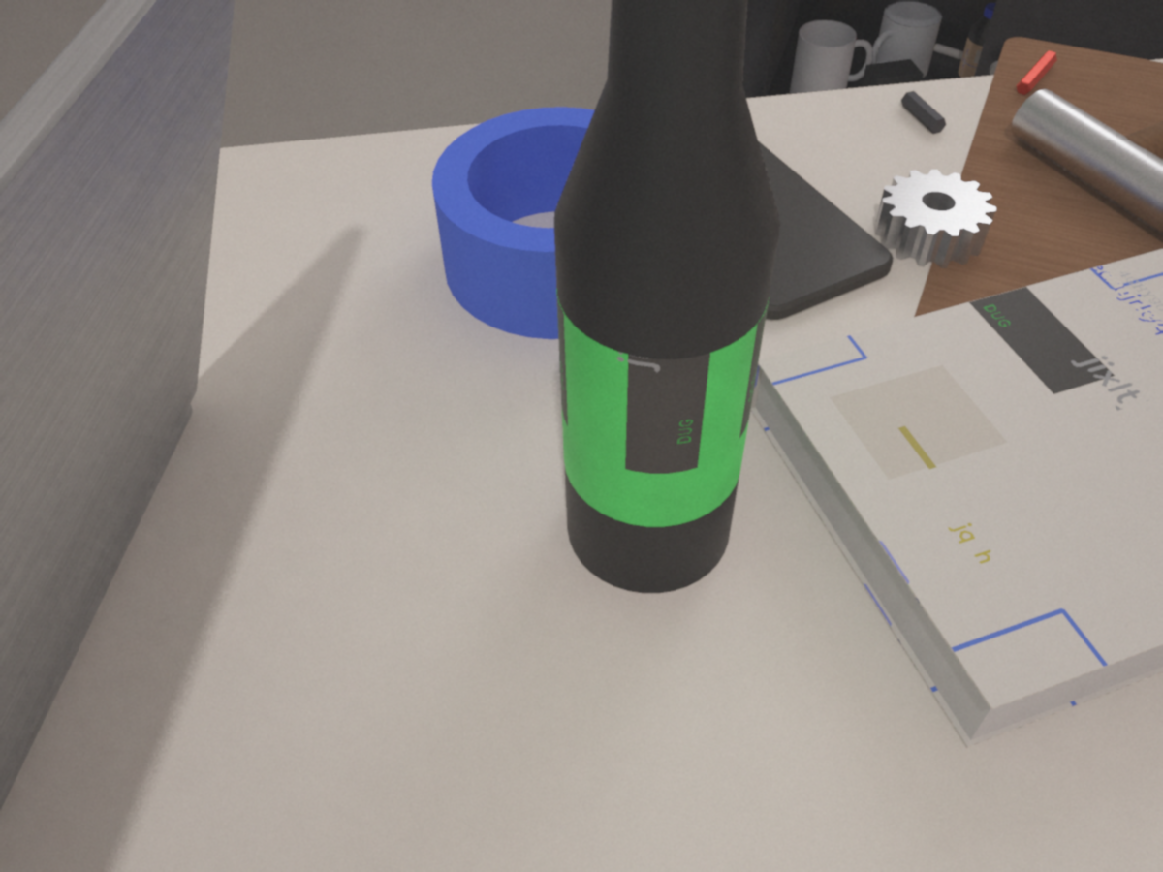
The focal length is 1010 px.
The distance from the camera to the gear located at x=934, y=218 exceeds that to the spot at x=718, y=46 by 240 millimeters.
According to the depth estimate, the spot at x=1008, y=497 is 344 millimeters from the camera.
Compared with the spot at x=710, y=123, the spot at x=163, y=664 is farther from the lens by 107 millimeters.
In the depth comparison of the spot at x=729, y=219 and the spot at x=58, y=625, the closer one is the spot at x=729, y=219.
